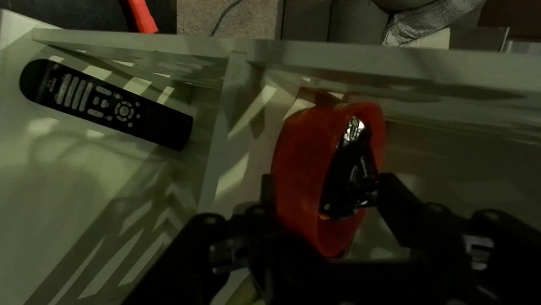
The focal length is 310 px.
If you ran np.fliplr on the photo, which side would the black remote appear on, right or left?
=> right
For a person standing where the camera is and facing the same way, which hand, right or left, is nearer to the black remote?
=> left
